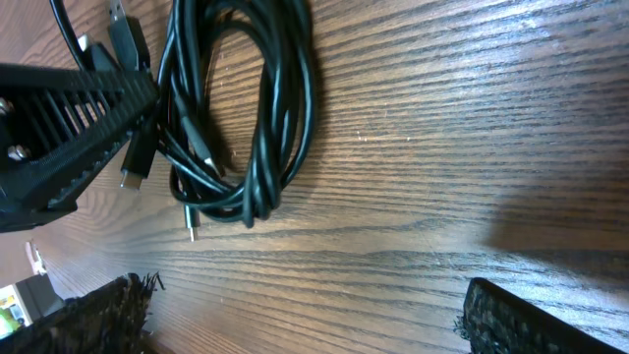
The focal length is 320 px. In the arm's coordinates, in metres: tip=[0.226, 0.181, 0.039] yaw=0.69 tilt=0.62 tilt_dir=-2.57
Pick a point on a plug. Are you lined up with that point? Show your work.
Plug: pixel (125, 33)
Going straight down, the gripper lands at: (382, 224)
Error right in the picture ≈ -0.137 m
Error up in the picture ≈ 0.076 m
Picture right, in the arm's axes = (cos(yaw), sin(yaw)) = (cos(0.69), sin(0.69)) = (0.771, 0.637)
Picture up, in the arm's axes = (-sin(yaw), cos(yaw)) = (-0.637, 0.771)
Move = error right × picture right + error up × picture up = -0.137 × (0.771, 0.637) + 0.076 × (-0.637, 0.771) = (-0.154, -0.029) m
Goal = tip + move = (0.226, 0.181) + (-0.154, -0.029) = (0.072, 0.152) m
Length of the move = √((-0.154)² + (-0.029)²) = 0.157 m
Lined up (within 0.02 m)? 0.157 ≥ 0.02, so no
